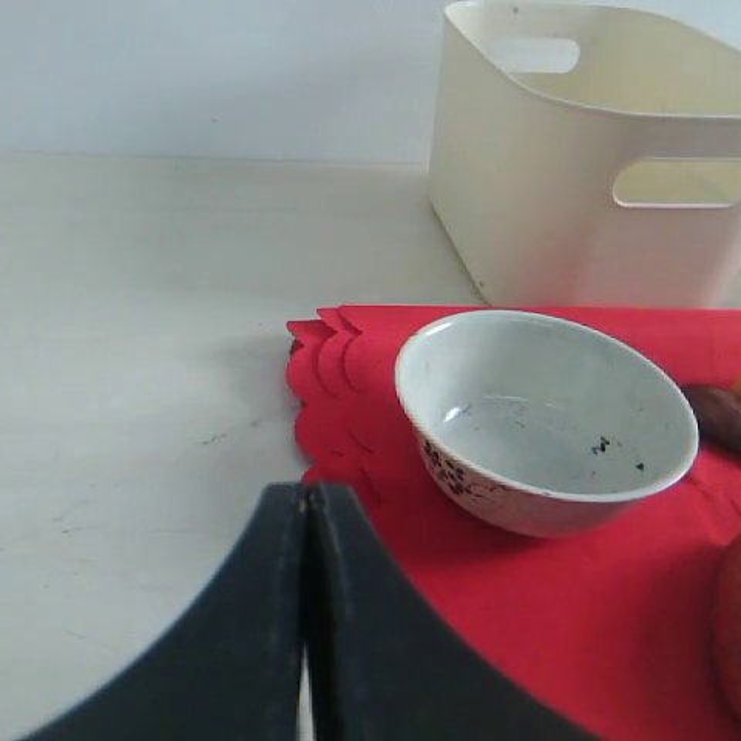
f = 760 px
[request] What's the minimum gripper opening that fits around the bowl in centimetres?
[reply] 11.3
[request] Please report the distance between the lens and the bowl. [centimetres]
[reply] 37.2
